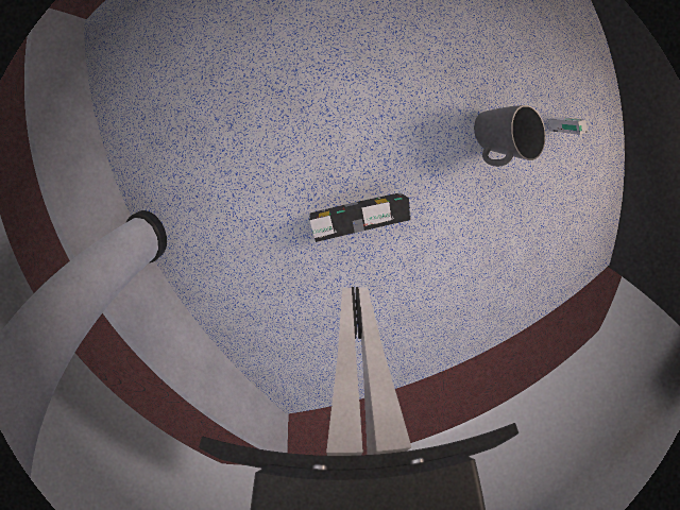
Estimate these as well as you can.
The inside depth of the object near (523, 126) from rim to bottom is 8.5cm.
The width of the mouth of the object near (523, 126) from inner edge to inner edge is 7.3cm.
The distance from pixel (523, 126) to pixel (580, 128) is 15.1cm.
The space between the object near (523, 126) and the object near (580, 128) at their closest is 13.7cm.
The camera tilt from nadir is 27 deg.
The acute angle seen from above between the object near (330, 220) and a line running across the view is 12 deg.
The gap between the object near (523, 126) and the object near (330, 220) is 13.5cm.
